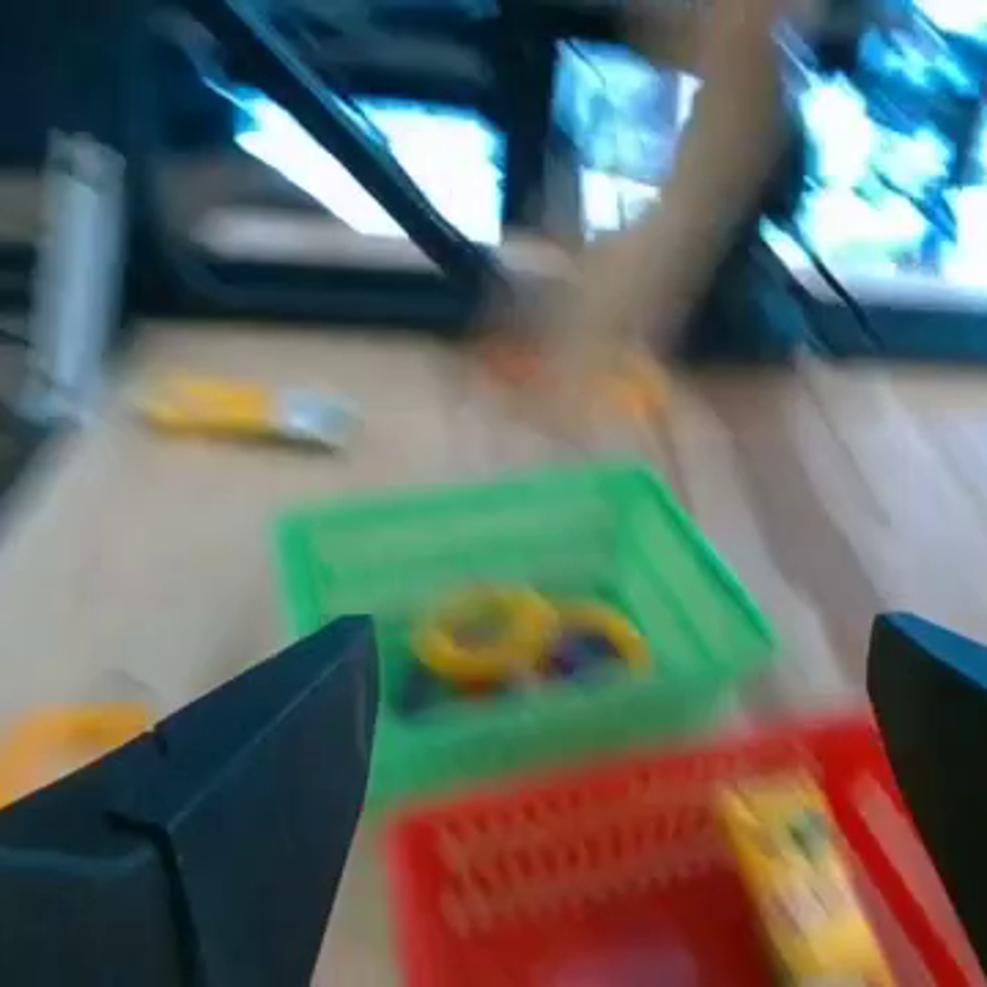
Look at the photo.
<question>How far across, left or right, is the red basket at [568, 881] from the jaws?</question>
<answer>Left: 8 mm</answer>
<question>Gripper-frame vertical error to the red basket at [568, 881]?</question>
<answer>Down: 145 mm</answer>
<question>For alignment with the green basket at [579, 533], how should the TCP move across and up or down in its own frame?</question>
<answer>Left: 2 mm, then down: 92 mm</answer>
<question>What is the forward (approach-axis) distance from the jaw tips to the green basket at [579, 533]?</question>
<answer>249 mm</answer>
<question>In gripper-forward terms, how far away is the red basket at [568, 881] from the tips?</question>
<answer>110 mm</answer>
